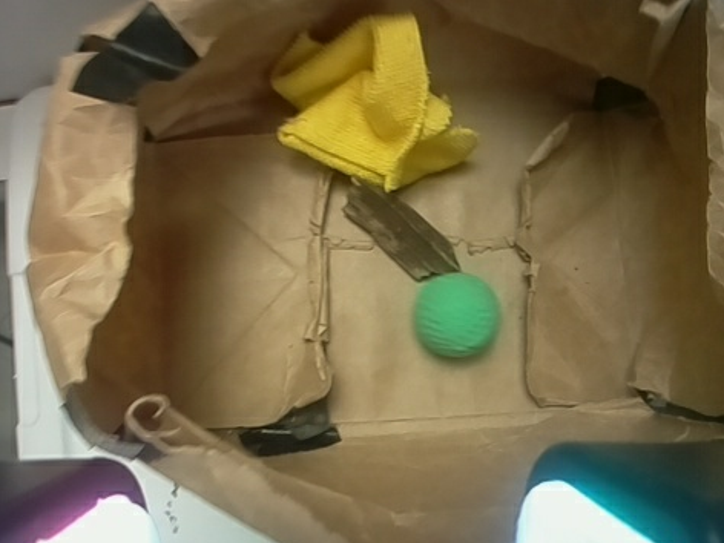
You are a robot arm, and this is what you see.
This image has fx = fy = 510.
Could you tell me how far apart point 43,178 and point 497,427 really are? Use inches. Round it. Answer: Close to 9 inches.
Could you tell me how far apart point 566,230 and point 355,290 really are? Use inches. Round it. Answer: Close to 4 inches.
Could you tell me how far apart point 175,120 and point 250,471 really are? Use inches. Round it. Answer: Close to 8 inches.
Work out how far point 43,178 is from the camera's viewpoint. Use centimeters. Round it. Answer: I'd say 15 centimeters.
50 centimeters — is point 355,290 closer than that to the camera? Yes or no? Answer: Yes.
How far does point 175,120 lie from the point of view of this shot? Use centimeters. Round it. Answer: 26 centimeters or so.
